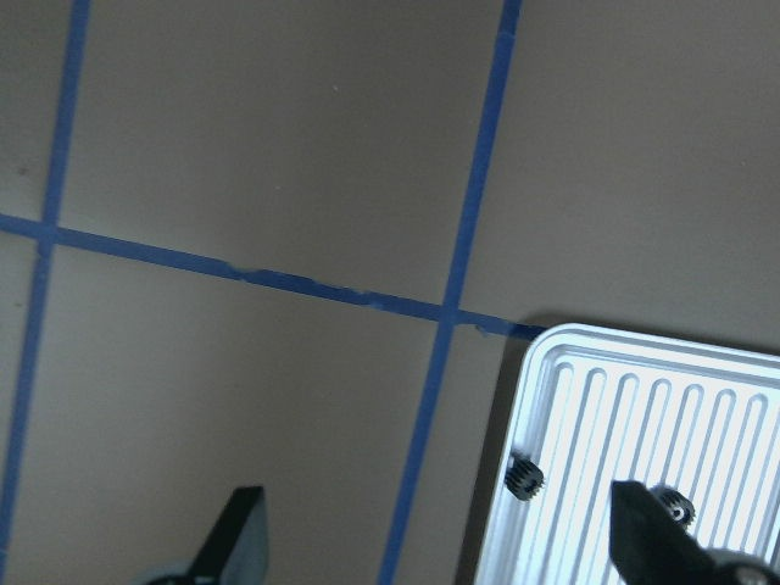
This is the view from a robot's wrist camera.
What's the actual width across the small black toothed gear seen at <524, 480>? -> Approx. 2.1 cm
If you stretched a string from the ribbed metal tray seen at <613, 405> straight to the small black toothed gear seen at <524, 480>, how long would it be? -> Approx. 7.2 cm
